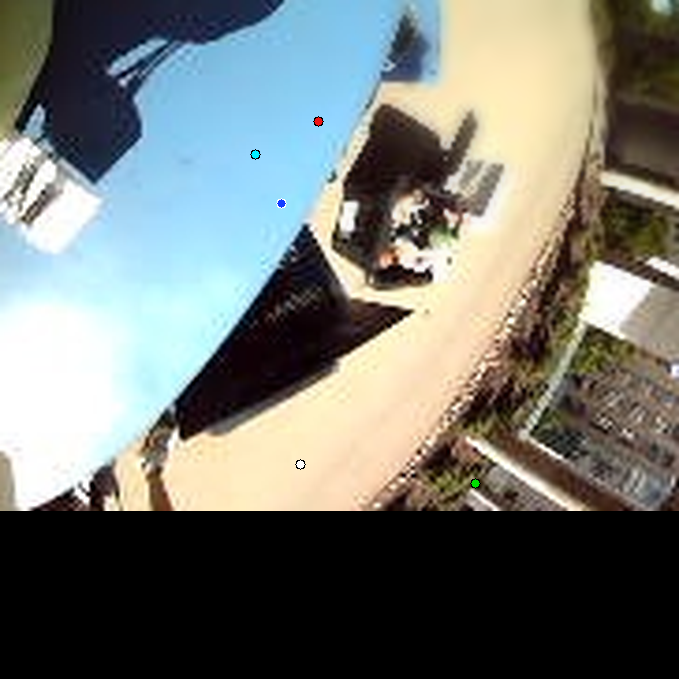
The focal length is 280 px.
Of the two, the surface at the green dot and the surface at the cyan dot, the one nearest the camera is the surface at the cyan dot.
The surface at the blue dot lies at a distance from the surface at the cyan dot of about 0.03 m.
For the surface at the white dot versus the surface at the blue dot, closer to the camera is the surface at the blue dot.
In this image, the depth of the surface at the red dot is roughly 0.15 m.
